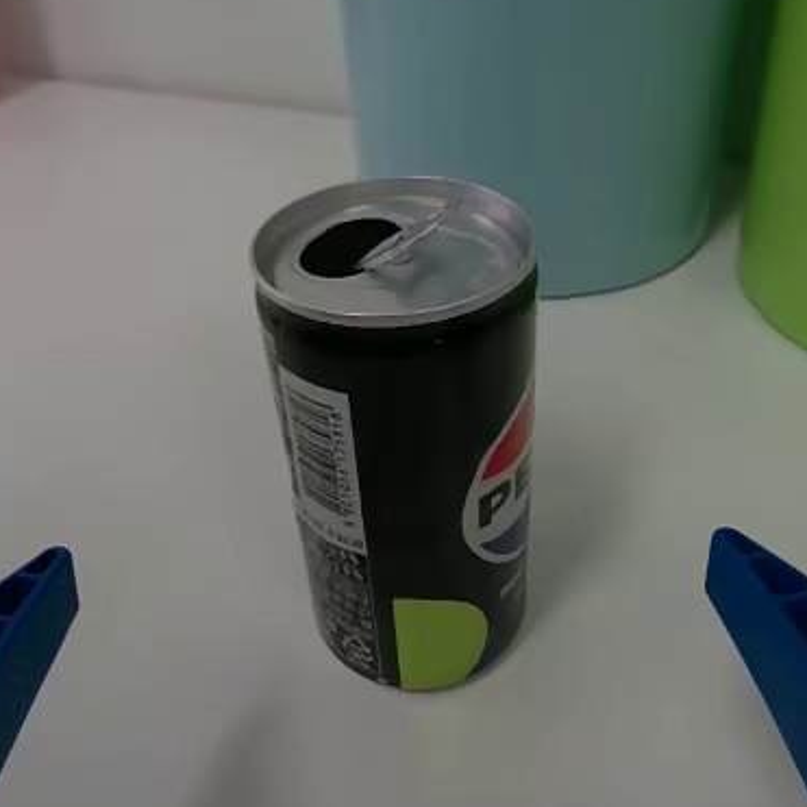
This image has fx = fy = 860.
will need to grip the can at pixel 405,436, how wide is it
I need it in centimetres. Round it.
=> About 5 centimetres.
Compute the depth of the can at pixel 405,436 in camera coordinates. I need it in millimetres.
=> Looks like 147 millimetres.
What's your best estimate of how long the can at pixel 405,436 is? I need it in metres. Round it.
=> Around 0.11 metres long.
